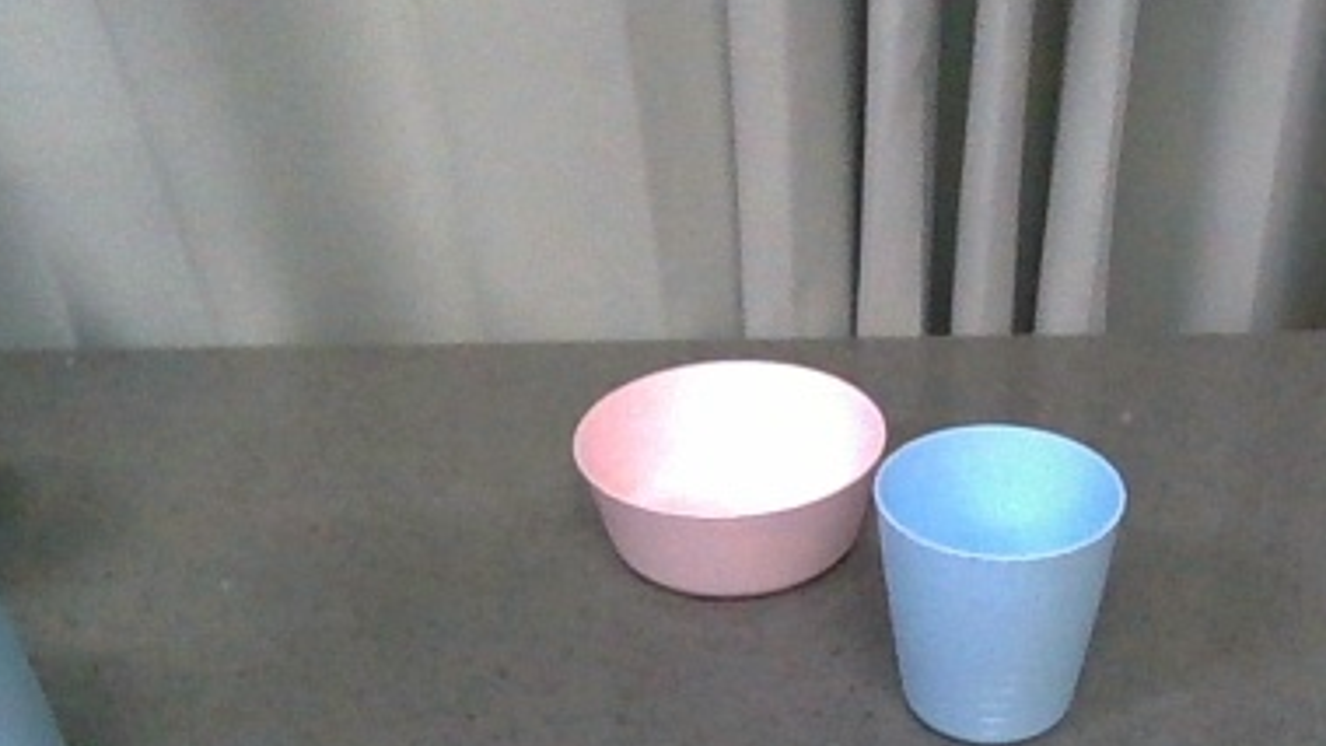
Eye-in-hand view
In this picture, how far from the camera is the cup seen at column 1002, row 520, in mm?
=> The camera is 466 millimetres from the cup seen at column 1002, row 520.
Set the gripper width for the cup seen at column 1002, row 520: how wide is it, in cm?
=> I'd say 6.5 centimetres.
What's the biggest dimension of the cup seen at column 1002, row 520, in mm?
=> It's 102 millimetres long.
